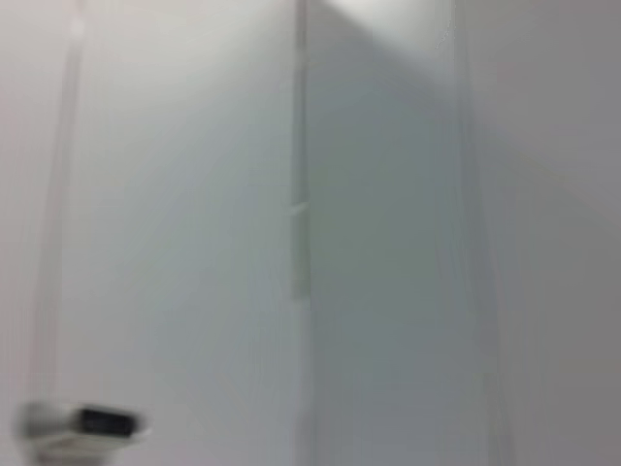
Q1. What's the distance from my viewpoint to pixel 348,354? Use a full sentence.
A1. Relative to the camera, pixel 348,354 sits at a depth of 69.3 cm.

Q2. How far away does pixel 418,54 sit from the point where this was shot? Tell me briefly.
A2. Pixel 418,54 sits 69.8 cm from the camera.

Q3. How far does the camera sit from pixel 176,223? Tell me briefly.
A3. The camera depth at pixel 176,223 is 73.9 cm.

Q4. Estimate the camera's range to pixel 166,116. Tell me briefly.
A4. The camera sees pixel 166,116 at a depth of 77.0 cm.

Q5. Depth check: is pixel 312,138 in front of pixel 501,274 from the camera's point of view?
A5. No.

Q6. Need depth of pixel 499,212 from the camera. Tell me briefly.
A6. In camera coordinates, pixel 499,212 has a depth of 58.6 cm.

Q7. How far is it from pixel 176,223 over to pixel 418,54? Tell me briefly.
A7. The estimated distance from pixel 418,54 to pixel 176,223 is 36.0 cm.

